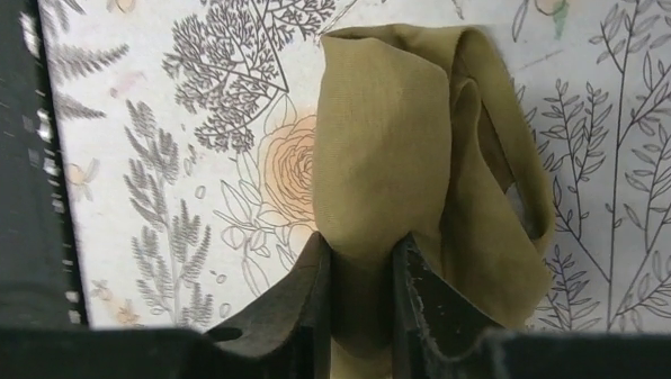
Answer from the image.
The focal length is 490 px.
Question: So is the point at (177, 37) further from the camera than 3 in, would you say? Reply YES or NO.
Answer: YES

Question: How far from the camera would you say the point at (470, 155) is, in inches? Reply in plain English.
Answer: The point at (470, 155) appears at a camera distance of 5.2 in.

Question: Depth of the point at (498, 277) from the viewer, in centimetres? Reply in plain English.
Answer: From the viewpoint of this photo, the point at (498, 277) is 13.2 cm away.

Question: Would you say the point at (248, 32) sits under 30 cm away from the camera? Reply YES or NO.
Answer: YES

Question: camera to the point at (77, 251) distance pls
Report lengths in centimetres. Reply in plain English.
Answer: The distance between the lens and the point at (77, 251) is 21.1 cm.

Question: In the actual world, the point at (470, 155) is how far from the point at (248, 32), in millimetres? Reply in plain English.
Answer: The direct distance between the point at (470, 155) and the point at (248, 32) works out to 83 mm.

